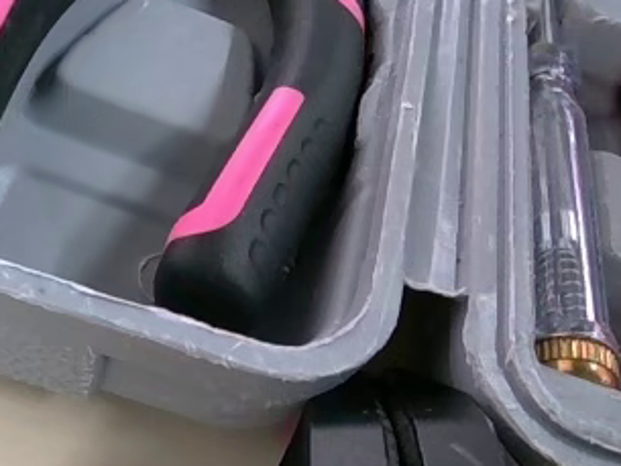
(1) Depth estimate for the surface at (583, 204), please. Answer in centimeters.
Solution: 11.2 cm
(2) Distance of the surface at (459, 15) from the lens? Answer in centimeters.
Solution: 12.1 cm
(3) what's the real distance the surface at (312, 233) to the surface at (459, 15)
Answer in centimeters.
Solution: 4.4 cm
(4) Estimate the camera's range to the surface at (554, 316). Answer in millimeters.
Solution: 97 mm
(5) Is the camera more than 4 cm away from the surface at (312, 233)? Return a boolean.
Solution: true
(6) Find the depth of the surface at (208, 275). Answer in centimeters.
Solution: 8.1 cm
